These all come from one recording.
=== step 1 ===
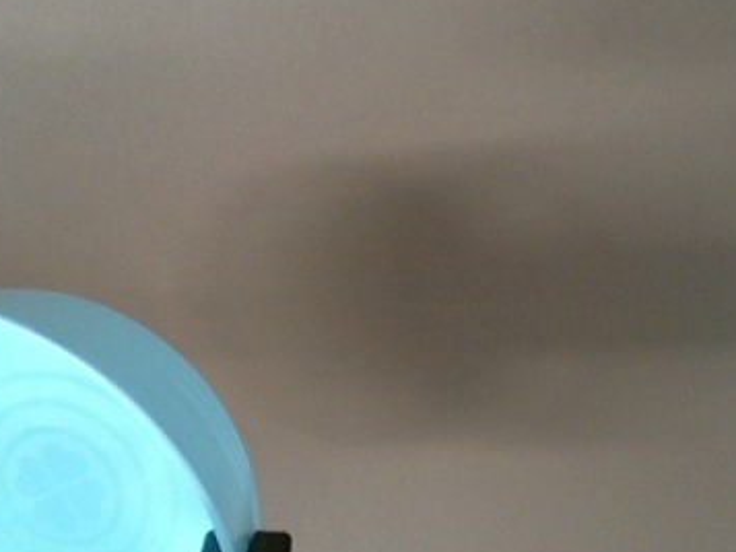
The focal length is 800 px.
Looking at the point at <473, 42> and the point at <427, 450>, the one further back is the point at <427, 450>.
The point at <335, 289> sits 31.9 centimetres from the camera.
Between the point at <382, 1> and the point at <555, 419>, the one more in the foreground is the point at <382, 1>.
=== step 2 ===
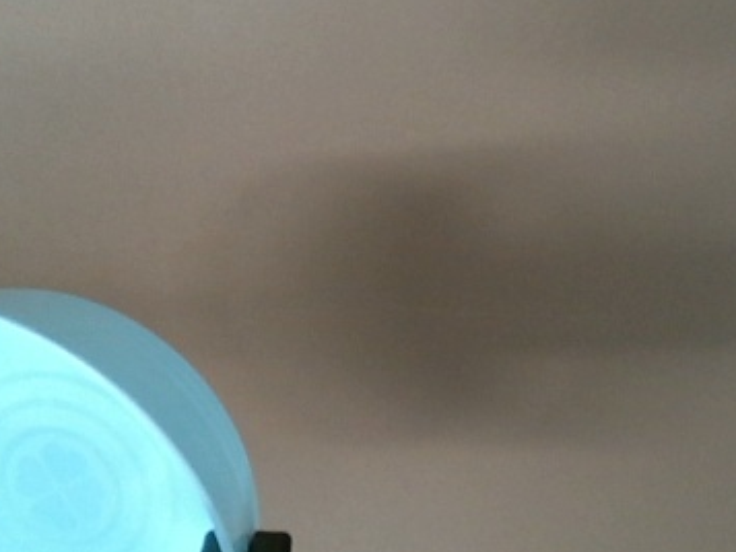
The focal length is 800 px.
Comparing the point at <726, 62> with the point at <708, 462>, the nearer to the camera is the point at <726, 62>.
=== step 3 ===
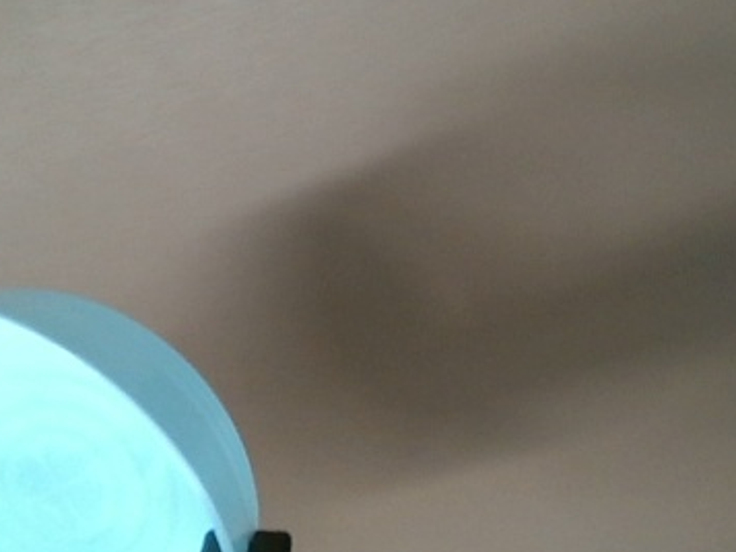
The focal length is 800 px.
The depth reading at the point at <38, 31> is 28.7 centimetres.
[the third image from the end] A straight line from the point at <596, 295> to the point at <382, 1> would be 13.2 centimetres long.
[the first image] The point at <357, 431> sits 34.6 centimetres from the camera.
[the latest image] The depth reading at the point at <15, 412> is 18.0 centimetres.
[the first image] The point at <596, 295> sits 30.3 centimetres from the camera.
